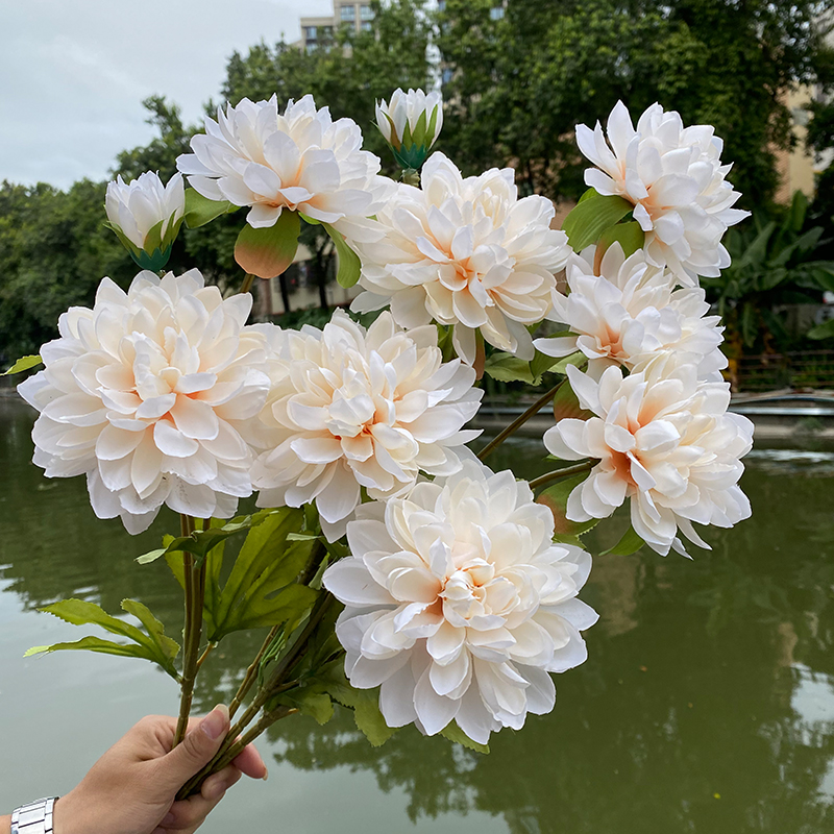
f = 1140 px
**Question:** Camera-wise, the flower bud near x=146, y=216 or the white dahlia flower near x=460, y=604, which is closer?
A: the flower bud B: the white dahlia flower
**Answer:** B: the white dahlia flower

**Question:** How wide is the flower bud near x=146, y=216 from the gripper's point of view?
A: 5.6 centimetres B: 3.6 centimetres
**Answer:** B: 3.6 centimetres

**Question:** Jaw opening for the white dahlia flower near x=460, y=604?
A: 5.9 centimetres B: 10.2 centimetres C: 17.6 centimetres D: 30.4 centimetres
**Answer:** B: 10.2 centimetres

